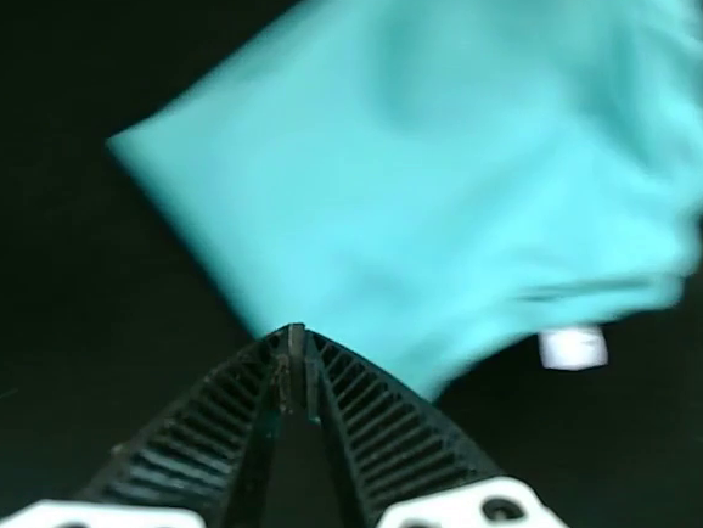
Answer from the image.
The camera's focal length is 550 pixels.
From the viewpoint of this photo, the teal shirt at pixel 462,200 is 8 inches away.
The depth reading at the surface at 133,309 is 8 inches.
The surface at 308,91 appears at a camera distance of 8 inches.
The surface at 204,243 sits 8 inches from the camera.
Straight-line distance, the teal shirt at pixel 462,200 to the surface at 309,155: 2 inches.
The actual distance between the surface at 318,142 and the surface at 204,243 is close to 2 inches.
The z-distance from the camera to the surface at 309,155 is 8 inches.
